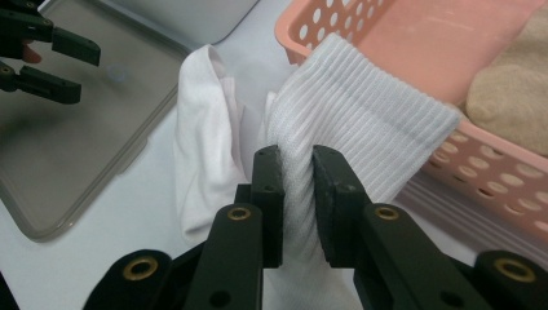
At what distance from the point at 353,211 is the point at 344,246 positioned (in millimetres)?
11

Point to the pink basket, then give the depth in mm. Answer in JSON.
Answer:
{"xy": [394, 44], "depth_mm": 237}

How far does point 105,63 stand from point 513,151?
0.38 m

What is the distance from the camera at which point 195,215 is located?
0.660 feet

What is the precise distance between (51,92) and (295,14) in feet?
0.68

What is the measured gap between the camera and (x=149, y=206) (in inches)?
9.56

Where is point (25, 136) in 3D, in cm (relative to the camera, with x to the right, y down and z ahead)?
(-27.8, -2.2, 31.3)

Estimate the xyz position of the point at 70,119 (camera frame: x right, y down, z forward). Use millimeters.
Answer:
(-222, -40, 305)

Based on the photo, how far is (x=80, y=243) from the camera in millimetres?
246

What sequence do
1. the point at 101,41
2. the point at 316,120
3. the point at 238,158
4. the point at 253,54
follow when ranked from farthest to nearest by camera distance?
1. the point at 101,41
2. the point at 253,54
3. the point at 238,158
4. the point at 316,120

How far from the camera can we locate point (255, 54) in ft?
0.90

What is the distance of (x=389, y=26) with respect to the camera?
9.61 inches

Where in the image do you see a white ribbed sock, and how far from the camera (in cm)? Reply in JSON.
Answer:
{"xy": [343, 122], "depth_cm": 12.3}

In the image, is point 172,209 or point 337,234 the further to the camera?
point 172,209

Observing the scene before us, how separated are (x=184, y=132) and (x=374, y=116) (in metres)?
0.16

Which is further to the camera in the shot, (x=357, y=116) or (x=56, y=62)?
(x=56, y=62)

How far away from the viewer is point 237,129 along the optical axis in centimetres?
22.5

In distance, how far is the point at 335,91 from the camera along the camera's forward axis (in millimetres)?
125

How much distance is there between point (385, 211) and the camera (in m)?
0.07
